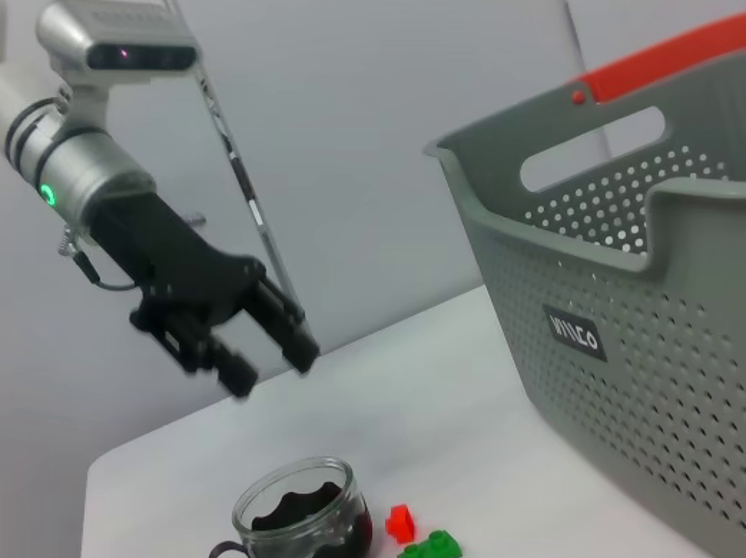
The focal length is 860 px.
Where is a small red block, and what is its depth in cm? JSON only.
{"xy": [400, 527], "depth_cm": 51.0}
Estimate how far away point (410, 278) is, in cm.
87.3
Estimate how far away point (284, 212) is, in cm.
83.9
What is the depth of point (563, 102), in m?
0.606
